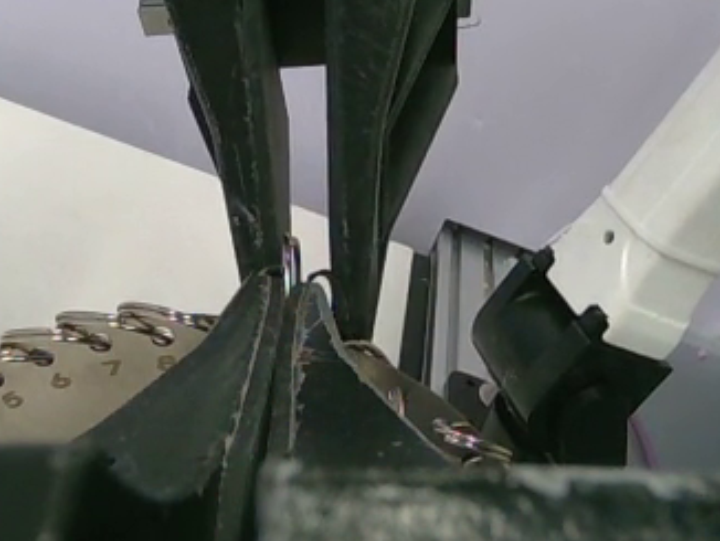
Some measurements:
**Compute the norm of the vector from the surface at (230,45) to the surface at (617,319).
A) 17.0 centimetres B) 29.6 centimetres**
B) 29.6 centimetres

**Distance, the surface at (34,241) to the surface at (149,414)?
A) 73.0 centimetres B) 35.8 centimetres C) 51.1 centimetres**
C) 51.1 centimetres

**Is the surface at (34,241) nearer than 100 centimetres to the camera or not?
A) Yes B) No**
A) Yes

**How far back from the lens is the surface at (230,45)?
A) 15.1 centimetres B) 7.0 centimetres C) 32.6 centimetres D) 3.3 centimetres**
A) 15.1 centimetres

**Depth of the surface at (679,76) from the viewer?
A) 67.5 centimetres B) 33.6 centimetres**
A) 67.5 centimetres

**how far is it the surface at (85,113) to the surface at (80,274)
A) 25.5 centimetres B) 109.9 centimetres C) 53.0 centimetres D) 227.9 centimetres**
A) 25.5 centimetres

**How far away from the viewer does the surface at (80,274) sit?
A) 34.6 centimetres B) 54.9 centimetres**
B) 54.9 centimetres

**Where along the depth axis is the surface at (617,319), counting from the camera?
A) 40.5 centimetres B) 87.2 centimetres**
A) 40.5 centimetres

